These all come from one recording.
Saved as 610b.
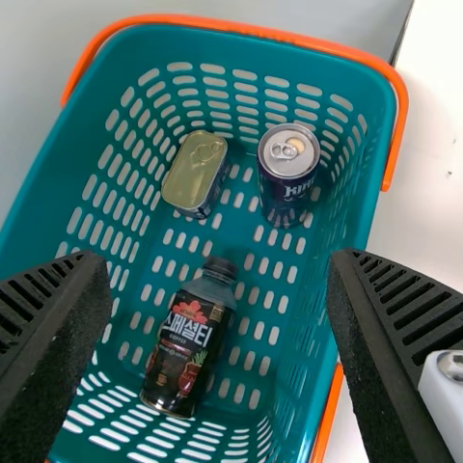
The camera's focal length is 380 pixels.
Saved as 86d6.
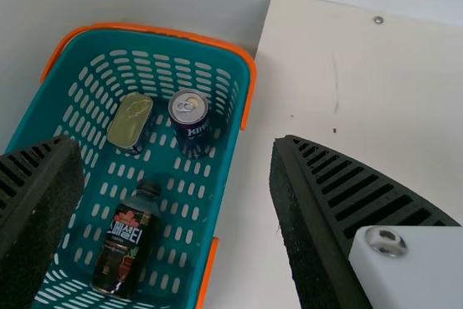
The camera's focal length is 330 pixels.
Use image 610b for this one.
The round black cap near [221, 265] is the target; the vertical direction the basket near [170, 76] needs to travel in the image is down.
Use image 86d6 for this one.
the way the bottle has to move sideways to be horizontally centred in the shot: right.
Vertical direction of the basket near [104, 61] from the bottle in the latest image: up
